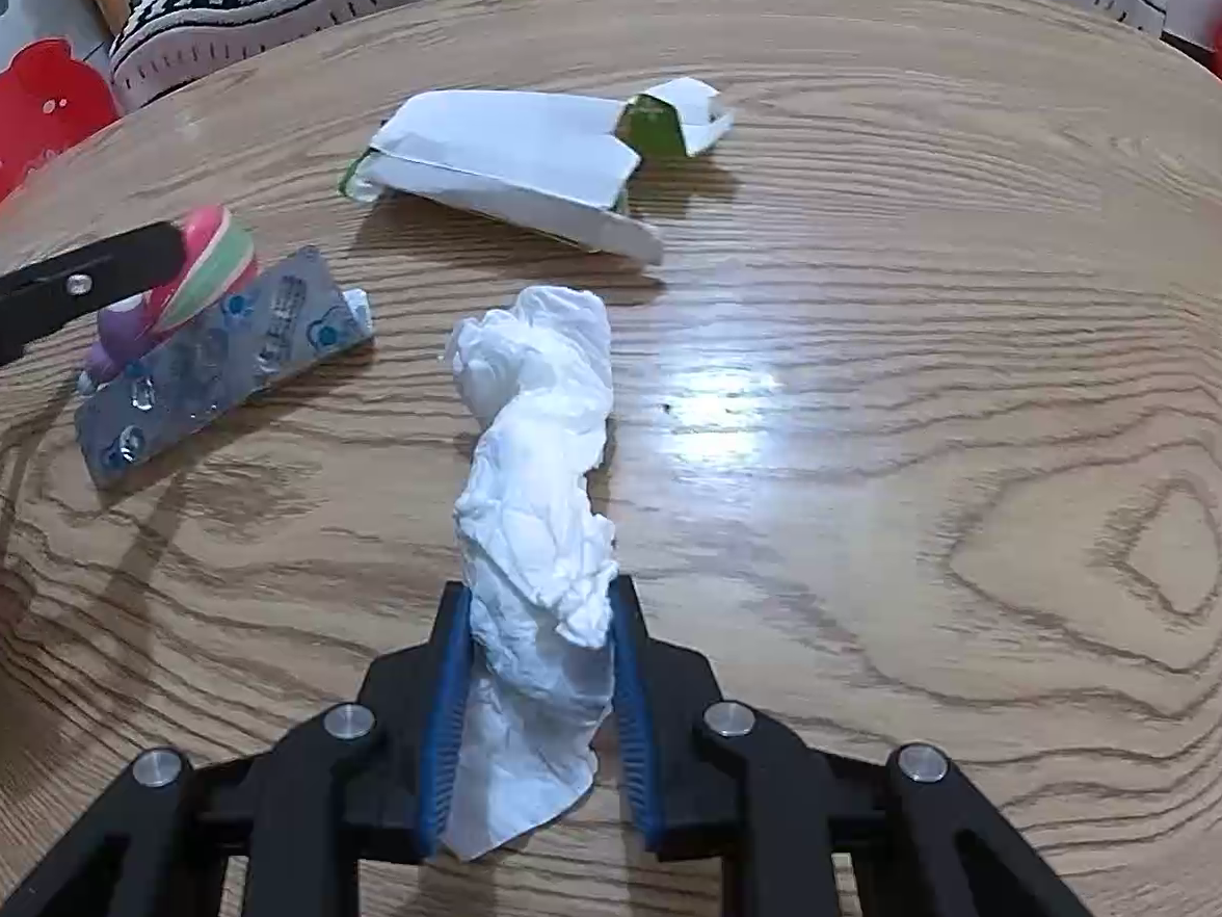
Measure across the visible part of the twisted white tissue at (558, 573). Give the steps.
Real size ≈ 2.8 cm
Endpoints: (463, 572), (616, 574)
Size in the image = √((616 - 463)² + (574 - 572)²) = 153 px
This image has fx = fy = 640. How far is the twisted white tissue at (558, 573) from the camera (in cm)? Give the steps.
Distance from the camera = focal length · real size / size in the image = 640 · 2.8 / 153 = 11.7 cm
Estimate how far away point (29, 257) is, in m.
0.336
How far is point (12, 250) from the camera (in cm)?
36.2
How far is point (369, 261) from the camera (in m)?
0.210
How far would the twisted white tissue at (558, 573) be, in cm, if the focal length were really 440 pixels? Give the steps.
Distance from the camera = focal length · real size / size in the image = 440 · 2.8 / 153 = 8.1 cm
